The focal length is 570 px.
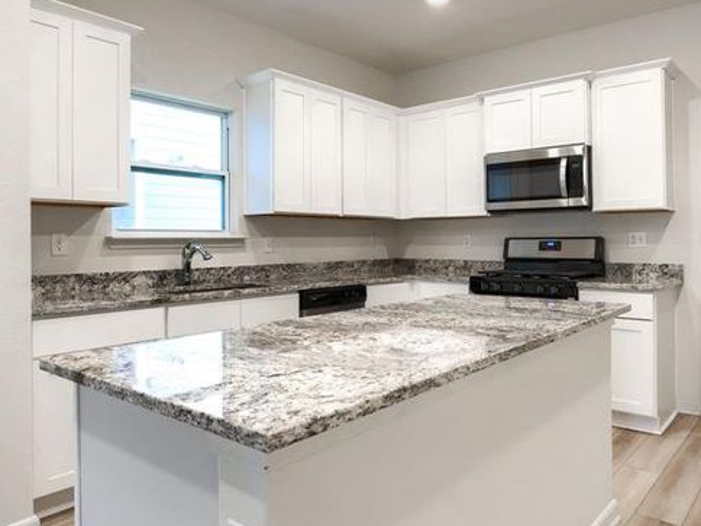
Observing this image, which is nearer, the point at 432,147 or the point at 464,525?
the point at 464,525

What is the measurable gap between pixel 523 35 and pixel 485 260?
1807 mm

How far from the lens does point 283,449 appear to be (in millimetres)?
911

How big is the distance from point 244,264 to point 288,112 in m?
1.12

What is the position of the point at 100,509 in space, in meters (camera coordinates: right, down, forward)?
(-0.58, 0.57, 1.35)

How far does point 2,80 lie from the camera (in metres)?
2.17

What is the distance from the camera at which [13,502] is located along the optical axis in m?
2.28

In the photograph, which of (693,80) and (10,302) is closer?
(10,302)

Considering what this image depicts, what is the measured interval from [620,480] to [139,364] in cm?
248

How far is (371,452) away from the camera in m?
1.12

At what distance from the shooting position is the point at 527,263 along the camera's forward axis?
14.1ft

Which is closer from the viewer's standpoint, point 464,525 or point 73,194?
point 464,525

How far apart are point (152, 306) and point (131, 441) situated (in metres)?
1.62

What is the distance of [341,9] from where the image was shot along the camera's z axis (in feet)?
12.5

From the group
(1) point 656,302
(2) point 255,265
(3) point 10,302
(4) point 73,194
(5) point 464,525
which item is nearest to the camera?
(5) point 464,525

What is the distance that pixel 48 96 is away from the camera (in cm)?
264

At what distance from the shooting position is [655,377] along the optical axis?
336cm

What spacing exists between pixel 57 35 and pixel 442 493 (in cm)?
261

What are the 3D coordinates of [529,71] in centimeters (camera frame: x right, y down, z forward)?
(144, -154, 444)

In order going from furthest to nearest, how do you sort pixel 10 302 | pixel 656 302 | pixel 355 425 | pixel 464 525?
pixel 656 302 → pixel 10 302 → pixel 464 525 → pixel 355 425

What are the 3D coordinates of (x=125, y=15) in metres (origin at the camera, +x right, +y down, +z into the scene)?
(-1.34, -1.48, 3.33)

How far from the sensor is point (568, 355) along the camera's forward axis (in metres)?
1.94

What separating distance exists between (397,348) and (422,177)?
139 inches
